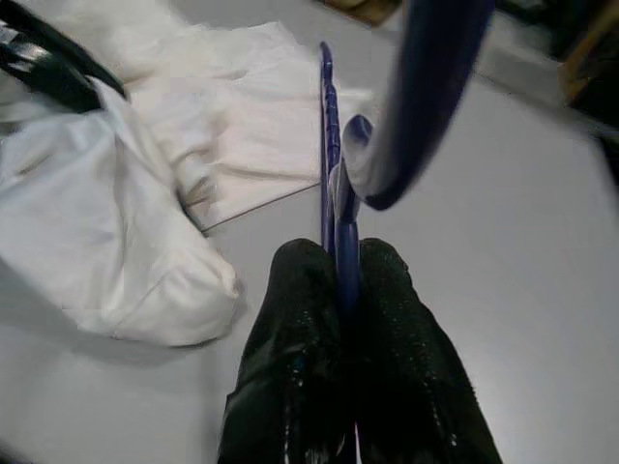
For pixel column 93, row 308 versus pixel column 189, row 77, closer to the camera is pixel column 93, row 308.
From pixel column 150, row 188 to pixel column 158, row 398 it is 10 centimetres.
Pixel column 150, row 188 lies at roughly 20 centimetres from the camera.
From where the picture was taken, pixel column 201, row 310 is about 19 centimetres away.
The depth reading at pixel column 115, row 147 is 20 centimetres.
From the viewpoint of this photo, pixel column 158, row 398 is 19 centimetres away.
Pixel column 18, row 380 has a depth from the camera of 18 centimetres.
